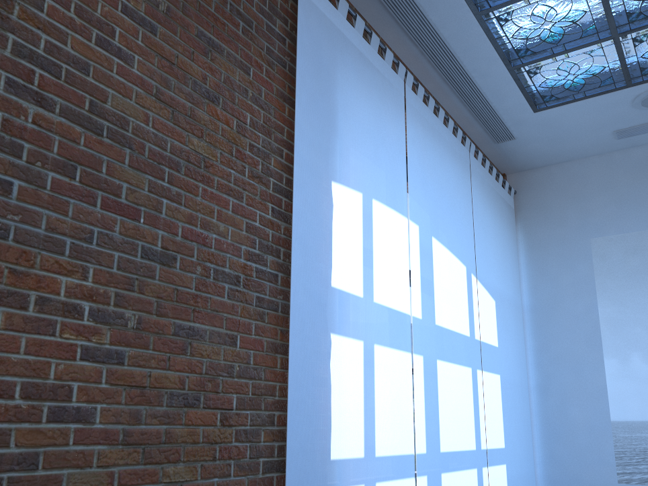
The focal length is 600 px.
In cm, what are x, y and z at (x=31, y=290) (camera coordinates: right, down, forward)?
(-89, 15, 182)

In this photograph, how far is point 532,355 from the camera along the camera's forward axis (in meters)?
6.08

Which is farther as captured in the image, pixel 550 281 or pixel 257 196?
pixel 550 281

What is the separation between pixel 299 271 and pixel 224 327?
54cm

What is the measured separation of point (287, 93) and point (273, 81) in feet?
0.38

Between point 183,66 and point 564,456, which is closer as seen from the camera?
point 183,66

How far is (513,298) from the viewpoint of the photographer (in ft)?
19.6

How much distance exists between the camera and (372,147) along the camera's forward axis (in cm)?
379

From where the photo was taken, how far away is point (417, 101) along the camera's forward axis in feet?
15.0

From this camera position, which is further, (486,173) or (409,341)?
(486,173)

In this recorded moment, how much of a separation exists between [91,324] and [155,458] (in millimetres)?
539

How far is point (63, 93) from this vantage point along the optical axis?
204cm

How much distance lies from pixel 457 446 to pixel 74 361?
3086mm

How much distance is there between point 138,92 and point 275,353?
1.28 meters

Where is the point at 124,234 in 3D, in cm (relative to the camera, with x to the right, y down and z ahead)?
(-72, -3, 215)

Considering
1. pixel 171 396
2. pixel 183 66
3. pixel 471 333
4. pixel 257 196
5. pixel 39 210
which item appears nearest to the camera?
pixel 39 210

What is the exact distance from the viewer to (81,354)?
6.31ft

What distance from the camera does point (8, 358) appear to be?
1.73 meters

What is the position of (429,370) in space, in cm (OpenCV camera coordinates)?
(72, 86, 401)

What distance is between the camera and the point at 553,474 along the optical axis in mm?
5674

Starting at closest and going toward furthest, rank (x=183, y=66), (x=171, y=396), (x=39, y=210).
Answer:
(x=39, y=210), (x=171, y=396), (x=183, y=66)

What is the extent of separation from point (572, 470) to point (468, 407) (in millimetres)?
1921

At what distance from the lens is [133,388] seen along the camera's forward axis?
2070 millimetres
